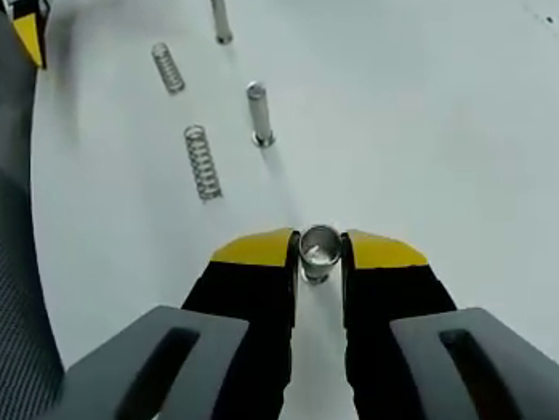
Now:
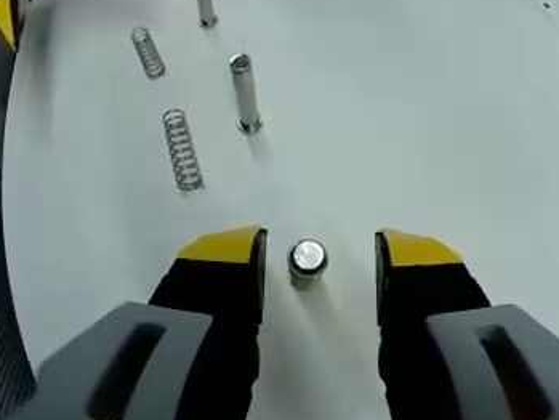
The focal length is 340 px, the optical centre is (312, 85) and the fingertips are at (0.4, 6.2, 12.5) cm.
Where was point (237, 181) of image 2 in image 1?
[253, 191]
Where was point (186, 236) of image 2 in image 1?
[217, 240]
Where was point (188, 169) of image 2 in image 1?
[208, 180]
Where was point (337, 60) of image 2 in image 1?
[344, 76]
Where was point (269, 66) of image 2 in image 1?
[283, 81]
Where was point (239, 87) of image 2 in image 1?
[254, 109]
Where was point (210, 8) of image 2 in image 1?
[226, 27]
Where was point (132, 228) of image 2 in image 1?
[158, 235]
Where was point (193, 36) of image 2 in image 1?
[209, 52]
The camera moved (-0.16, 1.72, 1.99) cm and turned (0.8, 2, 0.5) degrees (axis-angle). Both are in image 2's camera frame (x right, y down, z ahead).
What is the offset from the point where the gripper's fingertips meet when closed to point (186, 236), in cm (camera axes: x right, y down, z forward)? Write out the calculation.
Same point in image 1: (217, 240)
Lens distortion: too large to triangulate
Depth ≈ 16.8 cm
Right of the camera ≈ -7.1 cm
Down from the camera ≈ 8.4 cm
Offset = (right, down, depth) - fingertips = (-7.1, 8.4, 16.8) - (0.4, 6.2, 12.5) = (-7.5, 2.2, 4.3) cm
Between the fingers? no
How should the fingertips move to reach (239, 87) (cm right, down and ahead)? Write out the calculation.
Same point in image 1: (254, 109)
Lens distortion: small
With the camera's turn undone = (254, 109) rotated by (-0.8, -2, -0.5) degrees = (242, 115)
Disparity in y = 115 - 87 = 28 px
Pixels from centre = 115 - 85 = 30 px
Depth = (focal length × move down - pixels from centre × move ahead) / disparity = (340 × 1.72 - 30 × 1.99) / 28 = (584.8 - 59.7) / 28 = 525.1 / 28 = 18.8 cm
Right of the camera = (x - centre x) × depth / focal length = (239 - 312) × 18.8 / 340 = -4.0 cm
Down from the camera = (y - centre y) × depth / focal length = (87 - 85) × 18.8 / 340 = 0.1 cm
Offset = (right, down, depth) - fingertips = (-4.0, 0.1, 18.8) - (0.4, 6.2, 12.5) = (-4.4, -6.1, 6.3) cm
Between the fingers? no
